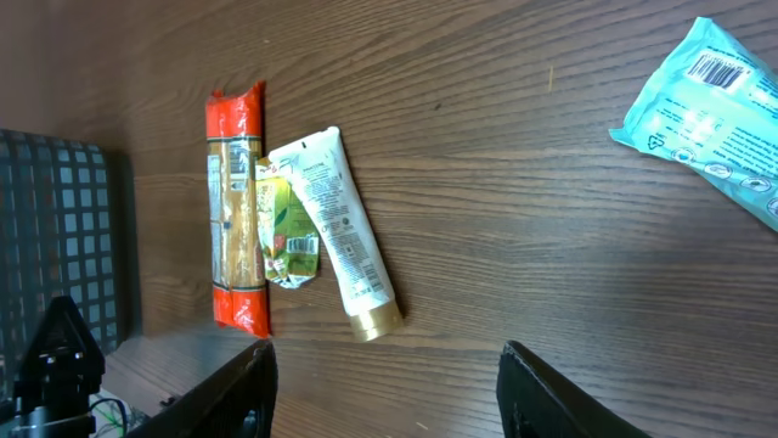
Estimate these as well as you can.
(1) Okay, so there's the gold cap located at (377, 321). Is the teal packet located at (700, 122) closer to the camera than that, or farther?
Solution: Closer.
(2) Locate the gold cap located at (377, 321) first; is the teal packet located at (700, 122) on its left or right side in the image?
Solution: Right.
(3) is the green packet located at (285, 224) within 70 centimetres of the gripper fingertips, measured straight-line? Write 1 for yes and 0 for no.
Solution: 1
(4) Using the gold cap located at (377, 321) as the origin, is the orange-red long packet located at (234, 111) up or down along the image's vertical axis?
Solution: Up.
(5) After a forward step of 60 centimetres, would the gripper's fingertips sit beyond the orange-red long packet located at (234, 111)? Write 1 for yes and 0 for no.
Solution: 1
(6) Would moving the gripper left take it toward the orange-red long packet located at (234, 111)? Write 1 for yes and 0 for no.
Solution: 1
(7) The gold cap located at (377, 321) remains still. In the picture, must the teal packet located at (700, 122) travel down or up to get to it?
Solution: Down.
